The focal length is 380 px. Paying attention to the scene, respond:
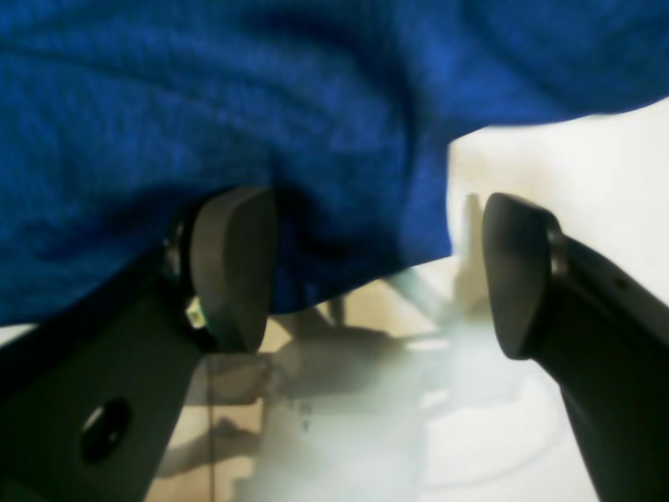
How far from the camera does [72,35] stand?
113mm

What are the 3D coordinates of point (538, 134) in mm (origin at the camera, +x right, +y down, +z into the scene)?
(66, -38, 118)

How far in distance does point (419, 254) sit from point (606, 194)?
0.226ft

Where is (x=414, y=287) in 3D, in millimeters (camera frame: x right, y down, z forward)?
(29, 13, 136)

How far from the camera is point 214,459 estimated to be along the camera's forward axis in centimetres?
16.1

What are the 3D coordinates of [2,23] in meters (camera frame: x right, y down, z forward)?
(-0.089, -0.062, 0.112)

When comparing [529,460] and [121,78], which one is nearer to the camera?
[121,78]

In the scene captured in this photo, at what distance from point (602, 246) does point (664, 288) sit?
35mm

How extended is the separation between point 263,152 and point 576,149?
103 mm

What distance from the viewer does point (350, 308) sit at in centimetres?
13.8

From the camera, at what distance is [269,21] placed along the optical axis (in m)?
0.111

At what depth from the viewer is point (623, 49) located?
10.8 centimetres

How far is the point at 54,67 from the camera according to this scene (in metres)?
0.116

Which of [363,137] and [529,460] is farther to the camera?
[529,460]

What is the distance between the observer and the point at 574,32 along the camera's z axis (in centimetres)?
10.6

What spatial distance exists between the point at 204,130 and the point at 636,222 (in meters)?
0.151

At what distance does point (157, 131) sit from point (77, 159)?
0.084 ft

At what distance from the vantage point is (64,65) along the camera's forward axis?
11.6cm

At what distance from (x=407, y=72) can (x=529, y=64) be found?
1.51 inches

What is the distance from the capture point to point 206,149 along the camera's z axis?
12.2 cm
